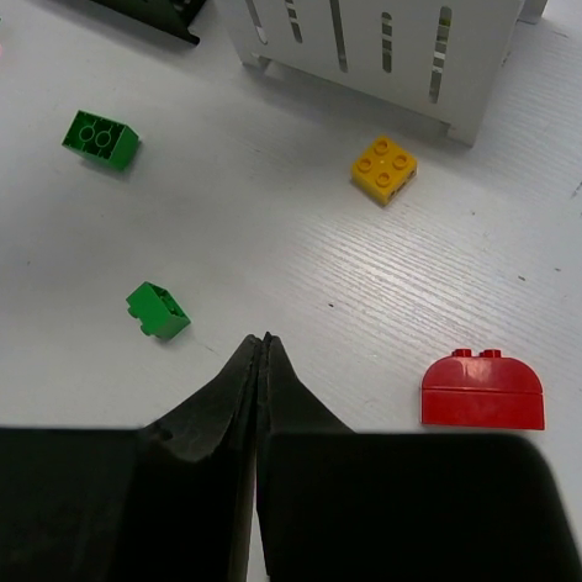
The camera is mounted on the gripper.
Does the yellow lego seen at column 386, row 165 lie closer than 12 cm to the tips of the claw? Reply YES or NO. NO.
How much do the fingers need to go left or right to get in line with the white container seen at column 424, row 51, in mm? Taken left-right from the claw, the white container seen at column 424, row 51 is located 81 mm right.
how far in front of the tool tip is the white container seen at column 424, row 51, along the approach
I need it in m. Along where the gripper points, the separation between its tips and the white container seen at column 424, row 51 is 0.19 m.
